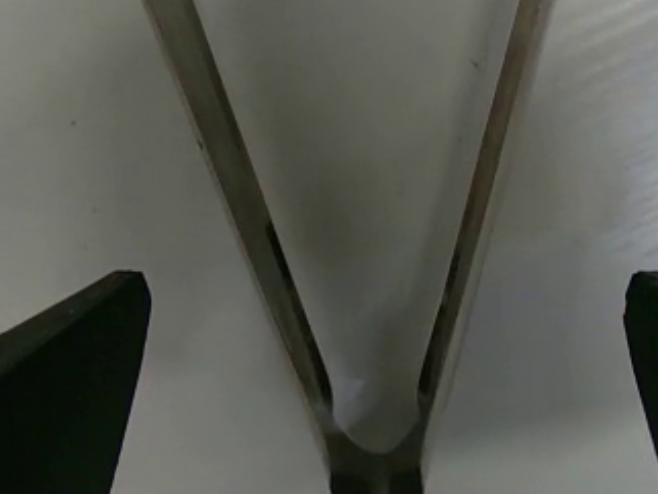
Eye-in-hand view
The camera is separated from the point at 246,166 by 6.7 in.
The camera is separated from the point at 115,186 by 6.9 in.
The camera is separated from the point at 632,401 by 7.3 in.
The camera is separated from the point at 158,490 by 8.4 in.
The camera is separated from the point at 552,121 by 6.2 in.
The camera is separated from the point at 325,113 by 6.4 in.
